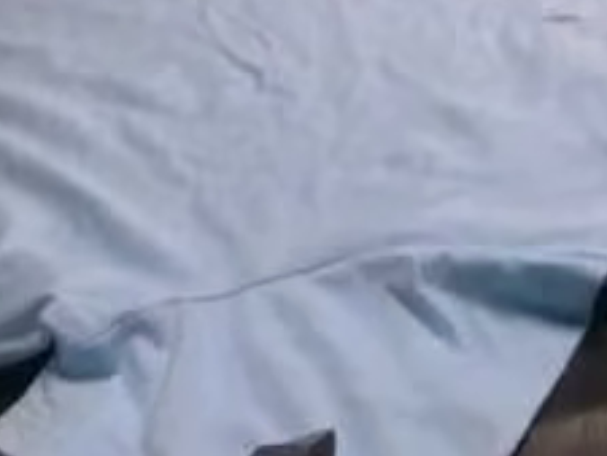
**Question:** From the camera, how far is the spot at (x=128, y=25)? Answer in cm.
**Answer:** The spot at (x=128, y=25) sits 48.3 centimetres from the camera.

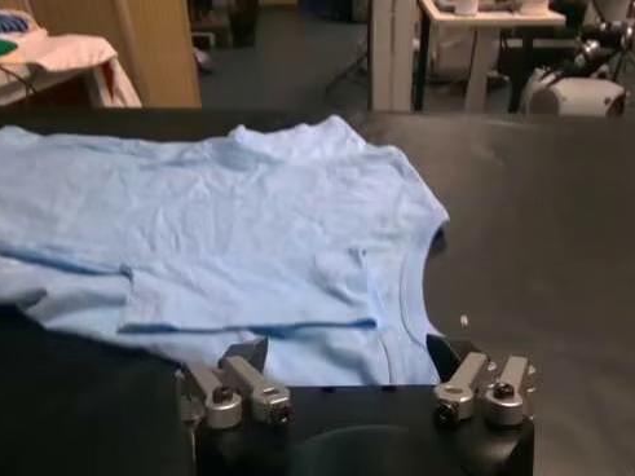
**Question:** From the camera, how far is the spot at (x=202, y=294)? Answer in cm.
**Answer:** The spot at (x=202, y=294) sits 30.8 centimetres from the camera.

